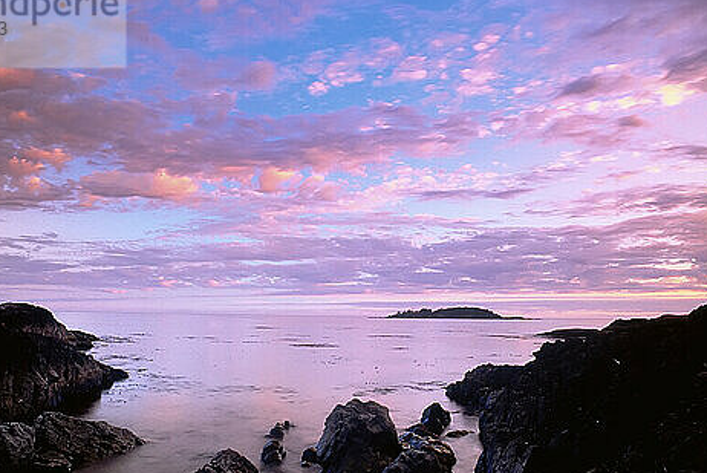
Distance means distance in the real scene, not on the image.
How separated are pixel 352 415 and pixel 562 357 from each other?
14.1 metres

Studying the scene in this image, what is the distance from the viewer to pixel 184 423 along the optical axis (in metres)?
45.7

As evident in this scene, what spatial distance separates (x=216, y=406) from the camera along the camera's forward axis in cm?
5392

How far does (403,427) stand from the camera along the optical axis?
1757 inches

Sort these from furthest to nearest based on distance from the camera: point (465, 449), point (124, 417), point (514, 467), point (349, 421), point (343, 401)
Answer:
1. point (343, 401)
2. point (124, 417)
3. point (465, 449)
4. point (349, 421)
5. point (514, 467)

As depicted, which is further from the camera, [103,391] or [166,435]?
[103,391]

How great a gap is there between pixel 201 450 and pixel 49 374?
1023 inches

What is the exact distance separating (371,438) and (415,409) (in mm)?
26874

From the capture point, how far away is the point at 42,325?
61309 mm

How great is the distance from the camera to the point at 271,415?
162ft

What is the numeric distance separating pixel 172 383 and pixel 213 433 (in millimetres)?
31458

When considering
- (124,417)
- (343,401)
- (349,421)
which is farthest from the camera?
(343,401)

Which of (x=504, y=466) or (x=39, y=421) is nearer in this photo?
(x=504, y=466)

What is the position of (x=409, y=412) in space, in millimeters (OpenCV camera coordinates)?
(6359, 20096, 51963)

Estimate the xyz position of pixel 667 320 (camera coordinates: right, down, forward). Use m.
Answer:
(17.01, 4.60, 24.95)

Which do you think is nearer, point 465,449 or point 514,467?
point 514,467

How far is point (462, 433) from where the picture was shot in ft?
137

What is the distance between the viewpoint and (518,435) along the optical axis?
23.5m

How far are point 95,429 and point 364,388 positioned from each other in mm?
39518

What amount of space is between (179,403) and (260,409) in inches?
420

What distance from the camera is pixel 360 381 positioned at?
7394cm

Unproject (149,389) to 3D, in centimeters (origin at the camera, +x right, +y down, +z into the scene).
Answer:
(-2849, 2147, 6409)

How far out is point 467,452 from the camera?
36521mm
